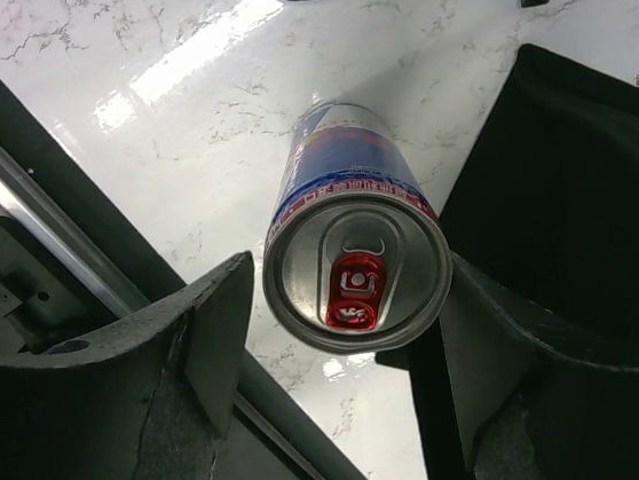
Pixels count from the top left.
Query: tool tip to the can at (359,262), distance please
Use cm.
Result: 3.3 centimetres
